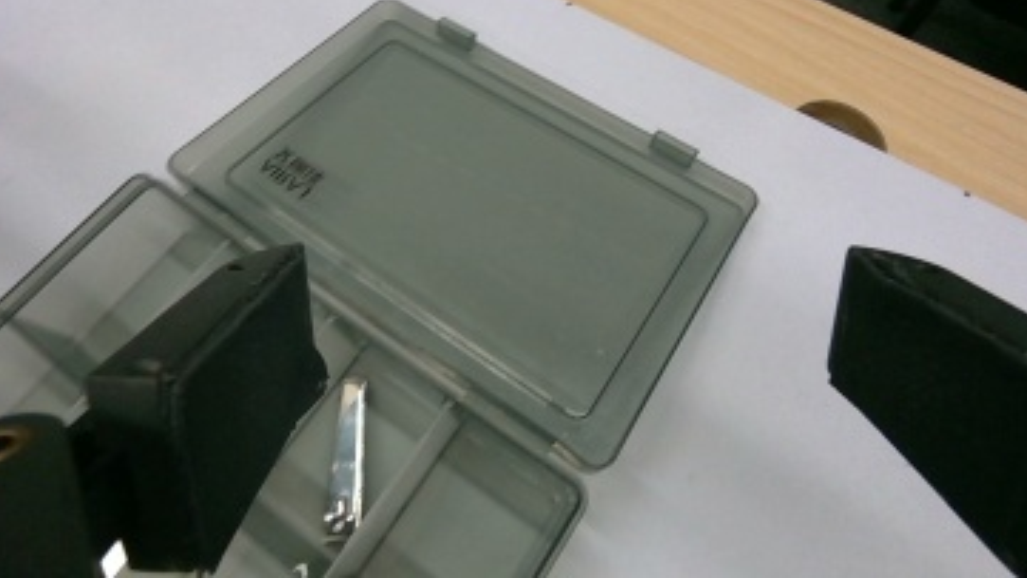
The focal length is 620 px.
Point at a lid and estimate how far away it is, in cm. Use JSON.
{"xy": [516, 229], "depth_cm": 26.2}
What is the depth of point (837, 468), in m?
0.222
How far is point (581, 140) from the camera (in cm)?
27.9
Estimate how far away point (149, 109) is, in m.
0.289
